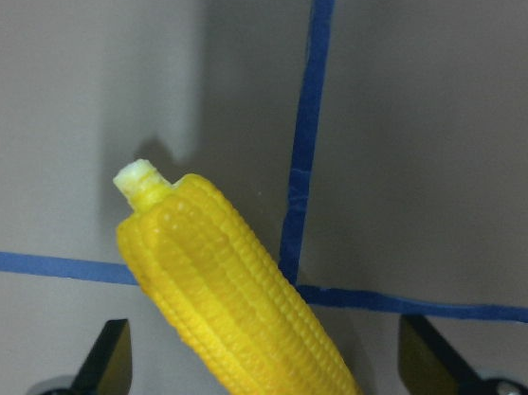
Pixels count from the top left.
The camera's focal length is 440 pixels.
How far is the corn near (193, 255) from the end effector fingertips? Tell me briefly.
Answer: 0.036 m, roughly.
